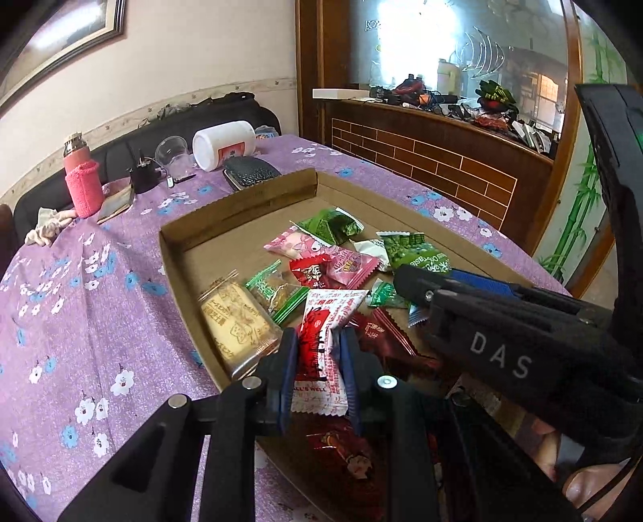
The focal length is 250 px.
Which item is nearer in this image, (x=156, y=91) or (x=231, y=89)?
(x=156, y=91)

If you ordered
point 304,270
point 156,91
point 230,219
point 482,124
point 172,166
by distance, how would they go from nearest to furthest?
point 304,270
point 230,219
point 172,166
point 482,124
point 156,91

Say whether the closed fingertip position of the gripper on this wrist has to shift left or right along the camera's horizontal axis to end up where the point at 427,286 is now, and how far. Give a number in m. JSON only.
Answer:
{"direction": "right", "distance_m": 0.053}

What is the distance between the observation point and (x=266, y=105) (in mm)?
1445

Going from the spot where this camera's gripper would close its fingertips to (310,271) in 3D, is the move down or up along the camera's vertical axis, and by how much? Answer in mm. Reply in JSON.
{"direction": "up", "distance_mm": 34}

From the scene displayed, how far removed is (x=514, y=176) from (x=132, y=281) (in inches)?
36.79

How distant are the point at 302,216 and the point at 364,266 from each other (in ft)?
0.390

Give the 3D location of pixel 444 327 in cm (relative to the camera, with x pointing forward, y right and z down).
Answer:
(6.8, 3.8, 1.8)

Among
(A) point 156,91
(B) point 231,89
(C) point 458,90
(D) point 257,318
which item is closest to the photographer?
(D) point 257,318

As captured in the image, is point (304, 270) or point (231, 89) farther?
point (231, 89)

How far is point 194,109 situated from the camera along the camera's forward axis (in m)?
1.101

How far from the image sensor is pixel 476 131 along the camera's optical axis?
58.3 cm

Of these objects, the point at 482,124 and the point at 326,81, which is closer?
the point at 482,124

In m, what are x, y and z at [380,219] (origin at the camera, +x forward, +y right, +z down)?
(0.258, 0.065, -0.055)

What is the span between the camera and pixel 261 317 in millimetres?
146

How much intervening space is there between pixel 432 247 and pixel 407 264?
4.0cm

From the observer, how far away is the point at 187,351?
0.152m

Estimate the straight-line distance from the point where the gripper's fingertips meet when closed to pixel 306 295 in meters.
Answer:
0.042

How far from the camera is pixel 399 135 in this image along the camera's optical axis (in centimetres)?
84.1

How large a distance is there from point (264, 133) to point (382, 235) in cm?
116.7

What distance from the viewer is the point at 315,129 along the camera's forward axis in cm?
146.3

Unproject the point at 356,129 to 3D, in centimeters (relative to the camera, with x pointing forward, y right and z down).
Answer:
(103.3, 17.4, -67.4)

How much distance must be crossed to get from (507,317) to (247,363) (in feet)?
0.399

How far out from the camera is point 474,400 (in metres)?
0.061

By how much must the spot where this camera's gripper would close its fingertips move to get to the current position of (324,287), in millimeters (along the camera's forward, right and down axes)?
(41, 4, -23)

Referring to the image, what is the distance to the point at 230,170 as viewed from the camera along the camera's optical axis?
32.5 centimetres

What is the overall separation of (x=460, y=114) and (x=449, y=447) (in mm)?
952
